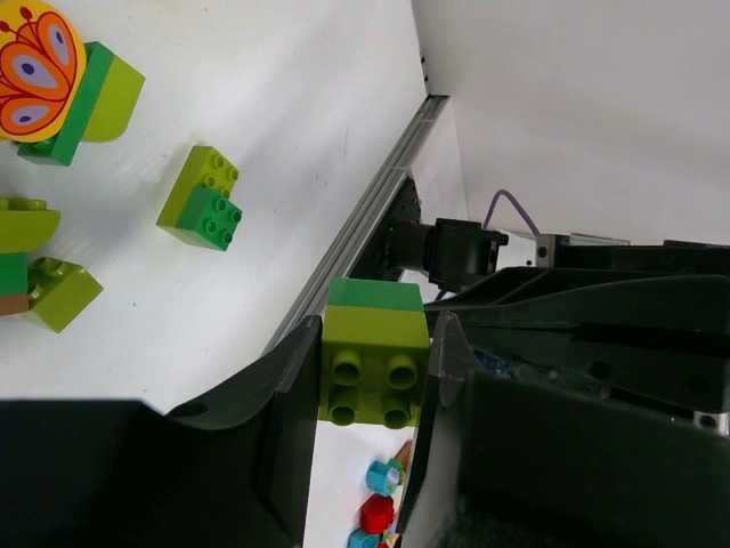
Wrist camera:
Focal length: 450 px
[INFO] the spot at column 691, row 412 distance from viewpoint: 7 inches
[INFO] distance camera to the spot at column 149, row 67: 11 inches
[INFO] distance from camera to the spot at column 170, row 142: 12 inches
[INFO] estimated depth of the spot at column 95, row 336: 11 inches
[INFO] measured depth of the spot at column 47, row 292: 9 inches
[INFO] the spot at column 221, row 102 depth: 13 inches
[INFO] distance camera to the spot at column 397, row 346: 5 inches
